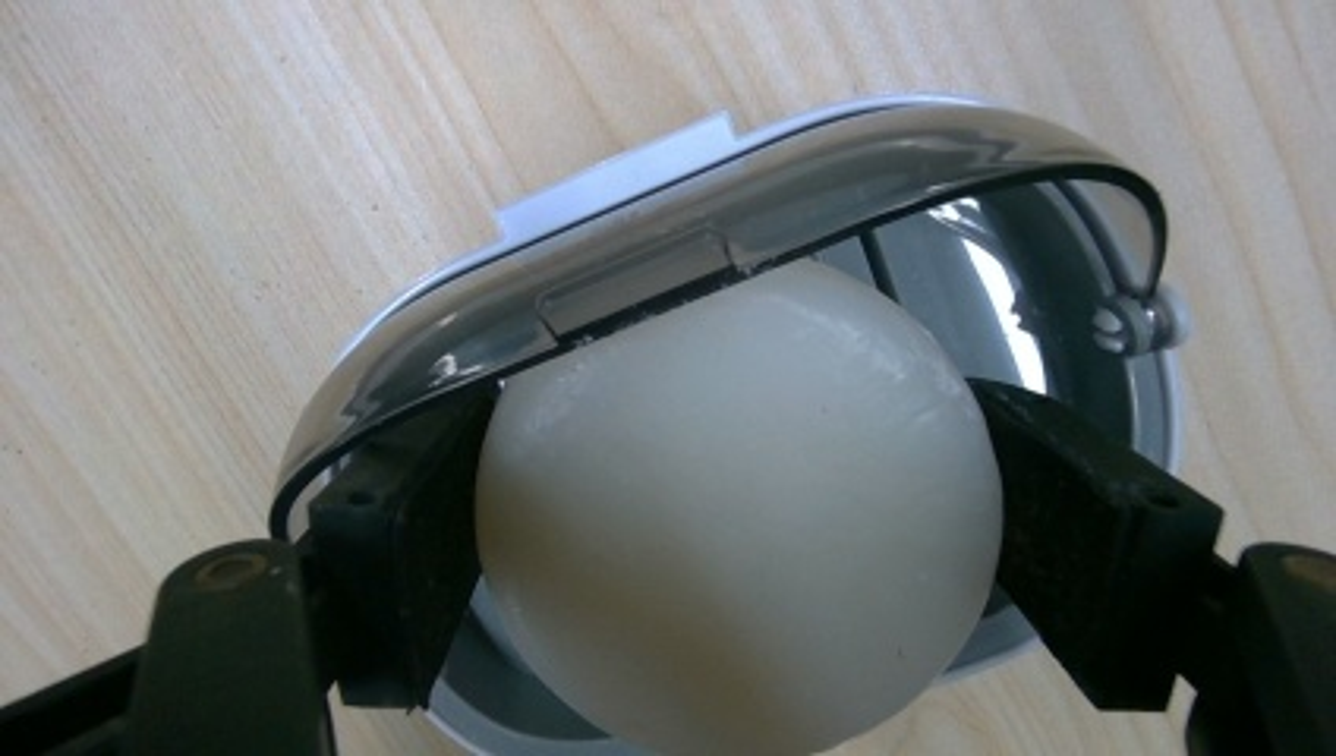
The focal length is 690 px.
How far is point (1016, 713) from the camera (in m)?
0.16
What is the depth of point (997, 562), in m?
0.09
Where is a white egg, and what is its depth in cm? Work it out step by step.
Location: (738, 492)
Edges: (509, 627), (985, 433)
Size in the image = √((985 - 509)² + (627 - 433)²) = 514 px
Physical size ≈ 6.2 cm
Distance = focal length · physical size / size in the image = 690 · 6.2 / 514 = 8.3 cm
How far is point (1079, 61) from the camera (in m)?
0.13
